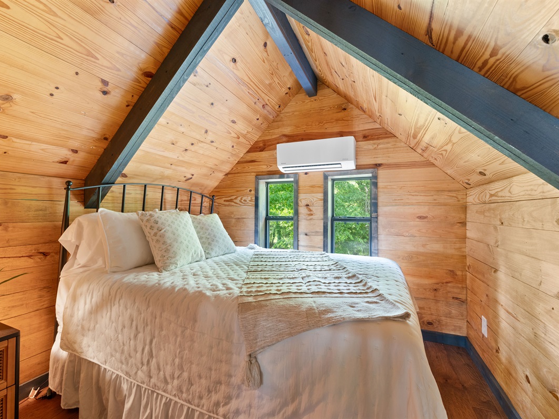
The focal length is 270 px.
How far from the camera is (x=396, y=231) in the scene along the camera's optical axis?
9.21 feet

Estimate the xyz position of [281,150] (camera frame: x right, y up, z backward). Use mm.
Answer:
(21, 663, -3007)

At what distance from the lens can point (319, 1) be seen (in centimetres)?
129

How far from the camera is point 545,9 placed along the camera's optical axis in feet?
2.43

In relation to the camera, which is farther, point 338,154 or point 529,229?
point 338,154

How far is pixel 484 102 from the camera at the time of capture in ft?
3.45

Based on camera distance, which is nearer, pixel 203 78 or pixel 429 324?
pixel 203 78

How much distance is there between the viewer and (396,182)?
2.82m

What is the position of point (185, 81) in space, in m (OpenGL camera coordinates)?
(-0.67, 0.91, -1.91)

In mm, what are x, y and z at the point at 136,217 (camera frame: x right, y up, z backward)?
(-1087, -62, -2022)

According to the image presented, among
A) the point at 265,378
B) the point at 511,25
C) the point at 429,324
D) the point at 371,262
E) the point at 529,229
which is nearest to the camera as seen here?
the point at 511,25

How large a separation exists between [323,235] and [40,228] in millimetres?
2534

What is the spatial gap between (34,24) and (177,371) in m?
1.79

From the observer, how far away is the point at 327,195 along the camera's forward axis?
122 inches

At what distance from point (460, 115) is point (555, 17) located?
384 millimetres

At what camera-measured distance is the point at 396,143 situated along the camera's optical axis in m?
2.81

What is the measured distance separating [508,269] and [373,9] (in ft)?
5.68

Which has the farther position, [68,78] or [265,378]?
[68,78]

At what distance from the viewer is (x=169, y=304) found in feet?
4.37

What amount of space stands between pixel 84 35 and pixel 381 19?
1526mm

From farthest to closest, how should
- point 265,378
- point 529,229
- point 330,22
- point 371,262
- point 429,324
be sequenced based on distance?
point 429,324 → point 371,262 → point 529,229 → point 330,22 → point 265,378

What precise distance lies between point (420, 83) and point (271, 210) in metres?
2.53

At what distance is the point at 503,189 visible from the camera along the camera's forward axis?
1.81m
